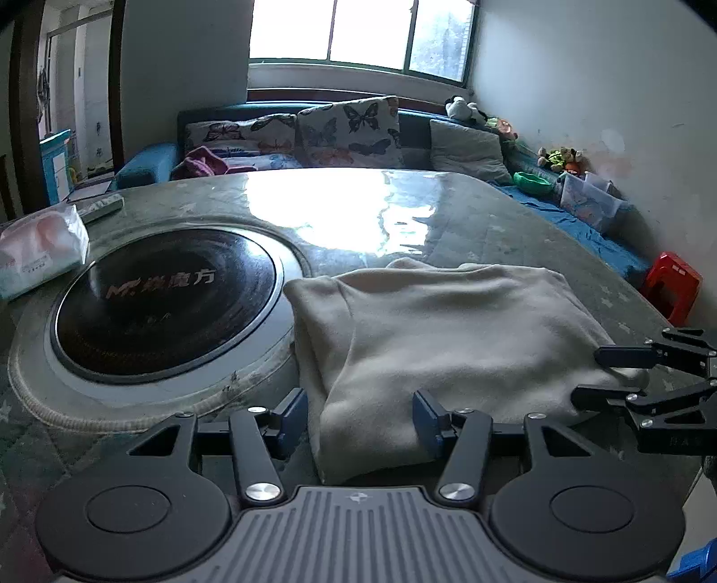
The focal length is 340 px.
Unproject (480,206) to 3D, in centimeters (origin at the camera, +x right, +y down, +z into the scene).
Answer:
(21.2, -19.2, 54.8)

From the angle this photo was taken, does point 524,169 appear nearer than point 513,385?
No

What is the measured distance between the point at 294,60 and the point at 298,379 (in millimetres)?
2899

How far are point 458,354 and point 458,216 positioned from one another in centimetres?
34.4

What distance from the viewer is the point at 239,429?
89 millimetres

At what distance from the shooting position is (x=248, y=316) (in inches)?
10.32

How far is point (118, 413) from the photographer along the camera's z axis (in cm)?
16.7

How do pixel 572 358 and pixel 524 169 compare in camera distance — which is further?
pixel 524 169

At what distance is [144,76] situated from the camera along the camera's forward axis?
1.236 meters

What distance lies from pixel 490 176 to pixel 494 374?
7.287ft

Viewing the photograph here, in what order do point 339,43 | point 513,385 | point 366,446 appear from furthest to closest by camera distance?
point 339,43 > point 513,385 > point 366,446

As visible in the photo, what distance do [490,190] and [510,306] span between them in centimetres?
50.5

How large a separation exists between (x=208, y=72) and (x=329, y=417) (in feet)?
6.989

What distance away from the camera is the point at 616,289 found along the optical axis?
392 mm

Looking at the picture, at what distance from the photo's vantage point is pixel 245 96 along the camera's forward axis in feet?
5.294

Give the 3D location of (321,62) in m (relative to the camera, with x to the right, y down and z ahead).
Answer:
(-0.347, -2.121, 2.191)

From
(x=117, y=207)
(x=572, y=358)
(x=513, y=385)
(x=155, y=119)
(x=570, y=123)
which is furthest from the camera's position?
(x=570, y=123)

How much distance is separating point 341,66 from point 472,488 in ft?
9.886

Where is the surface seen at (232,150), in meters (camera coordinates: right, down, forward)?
(-0.692, -0.872, 1.520)

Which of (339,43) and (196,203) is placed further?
(339,43)

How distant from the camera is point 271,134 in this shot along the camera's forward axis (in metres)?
1.604

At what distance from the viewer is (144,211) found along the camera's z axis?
40.9cm

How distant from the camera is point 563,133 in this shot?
1.894 metres
